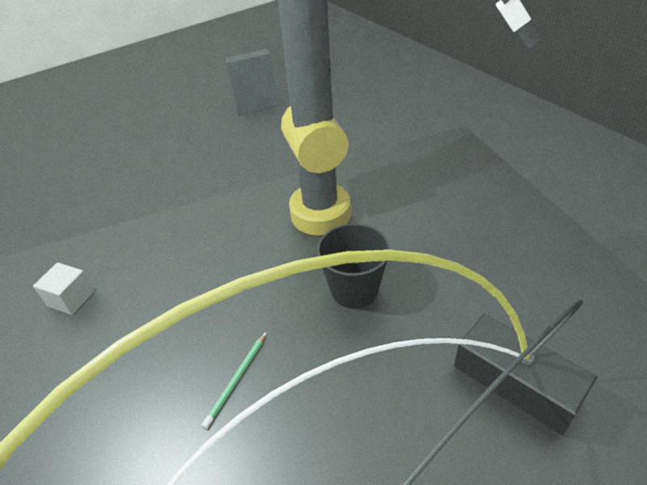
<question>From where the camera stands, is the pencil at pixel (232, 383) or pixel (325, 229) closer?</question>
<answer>pencil at pixel (232, 383)</answer>
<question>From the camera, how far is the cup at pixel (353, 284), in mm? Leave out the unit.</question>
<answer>604</answer>
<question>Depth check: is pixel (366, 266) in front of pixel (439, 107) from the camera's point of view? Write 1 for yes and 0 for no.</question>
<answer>1</answer>
